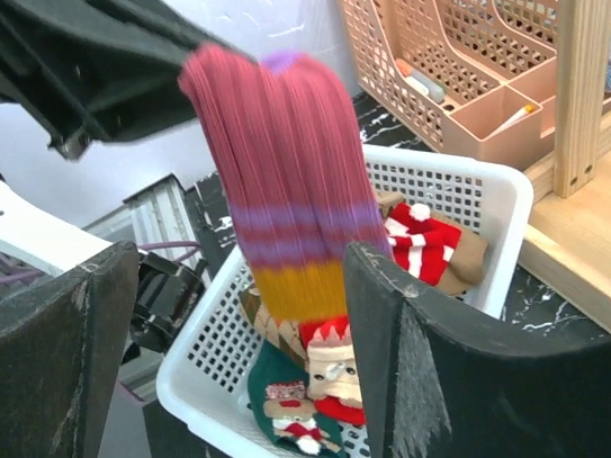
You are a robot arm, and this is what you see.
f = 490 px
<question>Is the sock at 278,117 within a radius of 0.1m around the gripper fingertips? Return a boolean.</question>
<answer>True</answer>
